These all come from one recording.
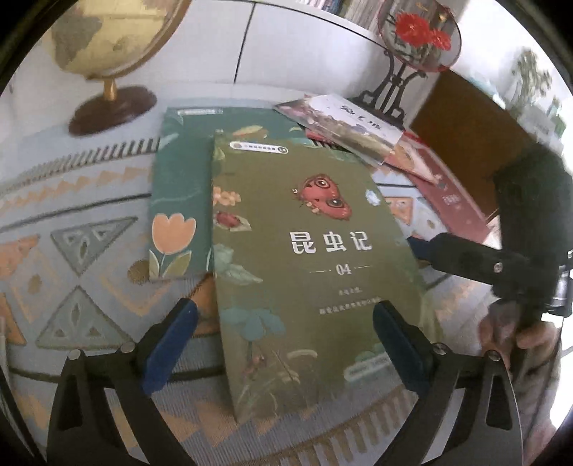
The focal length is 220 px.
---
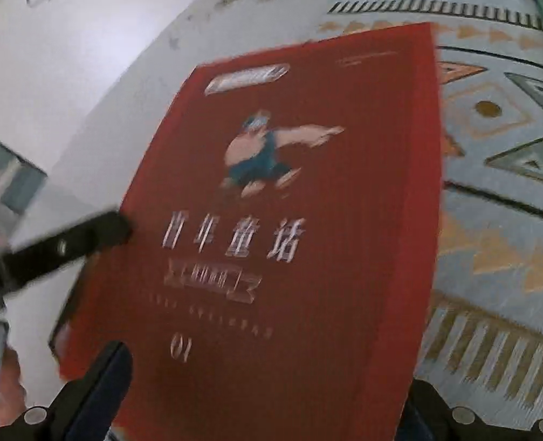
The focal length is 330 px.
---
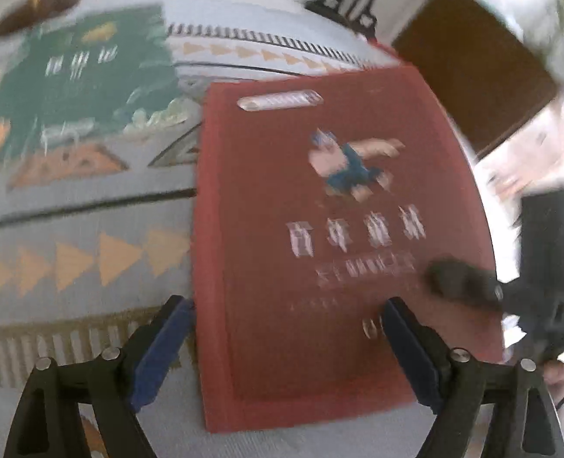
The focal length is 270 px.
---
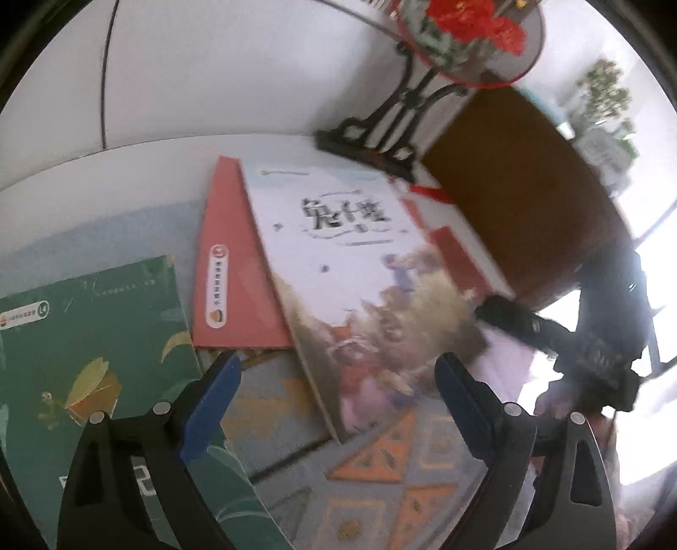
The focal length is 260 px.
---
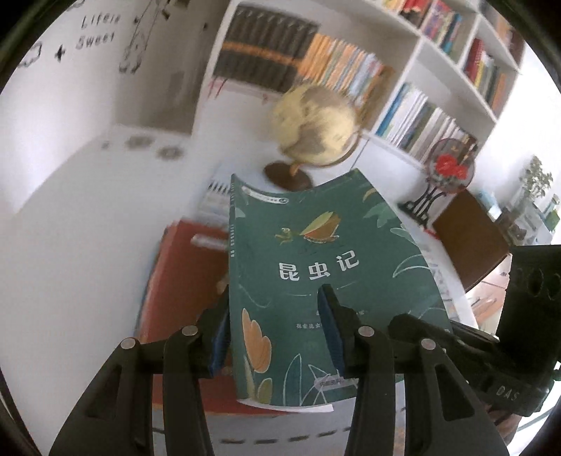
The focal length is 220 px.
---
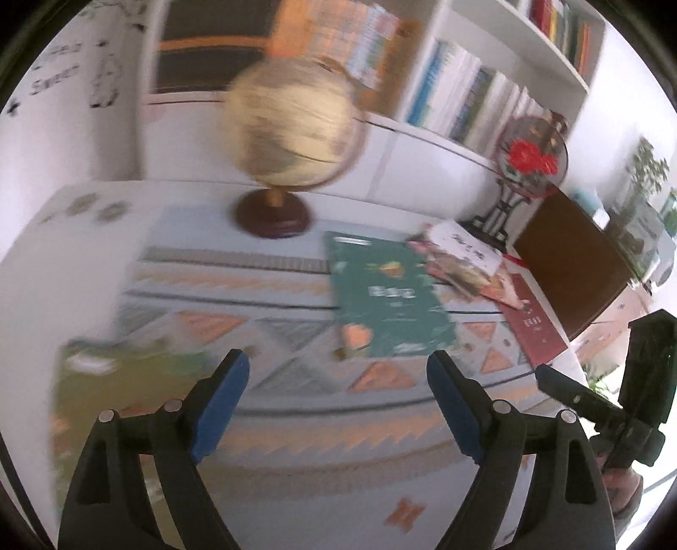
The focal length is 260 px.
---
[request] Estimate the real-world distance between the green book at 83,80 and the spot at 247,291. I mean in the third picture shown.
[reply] approx. 20.2 cm
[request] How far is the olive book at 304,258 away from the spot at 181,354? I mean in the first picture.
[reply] approx. 9.7 cm
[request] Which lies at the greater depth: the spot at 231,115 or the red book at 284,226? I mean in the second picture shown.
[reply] the spot at 231,115
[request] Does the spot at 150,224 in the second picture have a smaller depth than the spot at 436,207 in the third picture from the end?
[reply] yes
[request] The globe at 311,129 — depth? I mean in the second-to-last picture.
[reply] approx. 38.1 cm
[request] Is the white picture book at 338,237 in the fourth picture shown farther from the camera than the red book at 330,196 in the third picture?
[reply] yes
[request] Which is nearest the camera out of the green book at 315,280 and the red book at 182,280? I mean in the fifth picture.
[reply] the green book
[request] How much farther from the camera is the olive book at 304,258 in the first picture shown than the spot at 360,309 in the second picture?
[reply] 4.8 cm
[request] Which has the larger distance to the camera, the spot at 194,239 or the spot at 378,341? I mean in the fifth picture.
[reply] the spot at 194,239
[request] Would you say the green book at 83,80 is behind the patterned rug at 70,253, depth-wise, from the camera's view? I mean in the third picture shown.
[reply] yes
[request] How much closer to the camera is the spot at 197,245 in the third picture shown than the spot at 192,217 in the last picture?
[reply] 24.3 cm
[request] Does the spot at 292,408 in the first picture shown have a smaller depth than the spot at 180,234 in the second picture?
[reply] yes
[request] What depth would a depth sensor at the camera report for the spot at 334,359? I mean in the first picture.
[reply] approx. 11.2 cm
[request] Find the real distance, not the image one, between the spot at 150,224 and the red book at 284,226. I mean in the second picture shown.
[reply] approx. 7.5 cm
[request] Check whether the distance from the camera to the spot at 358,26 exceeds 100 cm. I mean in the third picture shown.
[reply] no
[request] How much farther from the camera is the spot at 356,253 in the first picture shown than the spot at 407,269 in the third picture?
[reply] 3.4 cm
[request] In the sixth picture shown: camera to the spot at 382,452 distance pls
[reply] approx. 21.8 cm
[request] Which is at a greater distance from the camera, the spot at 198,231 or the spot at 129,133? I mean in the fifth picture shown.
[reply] the spot at 129,133
